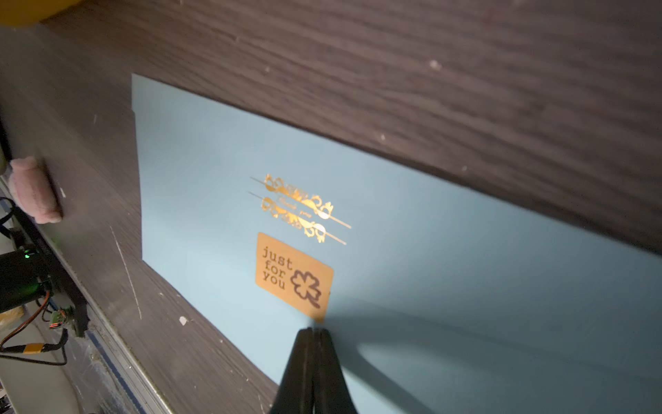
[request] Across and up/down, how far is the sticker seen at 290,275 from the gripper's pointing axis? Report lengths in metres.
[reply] left 0.013, then up 0.026
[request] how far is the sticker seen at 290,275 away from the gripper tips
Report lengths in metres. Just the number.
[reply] 0.030
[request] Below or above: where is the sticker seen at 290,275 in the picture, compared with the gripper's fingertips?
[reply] Above
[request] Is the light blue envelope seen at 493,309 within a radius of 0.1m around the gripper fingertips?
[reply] Yes
